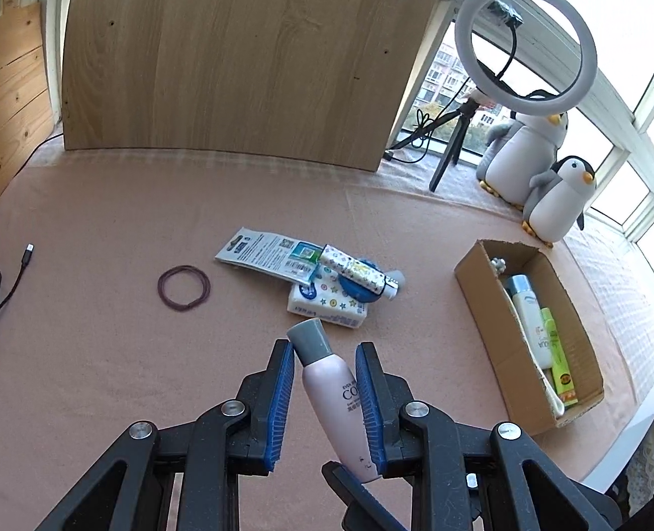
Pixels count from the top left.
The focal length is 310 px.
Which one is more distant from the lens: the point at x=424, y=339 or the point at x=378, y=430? The point at x=424, y=339.
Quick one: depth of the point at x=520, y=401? 27.3 cm.
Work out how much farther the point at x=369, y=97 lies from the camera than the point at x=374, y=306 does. 9.1 cm.
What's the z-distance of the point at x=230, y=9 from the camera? 29.8 cm.
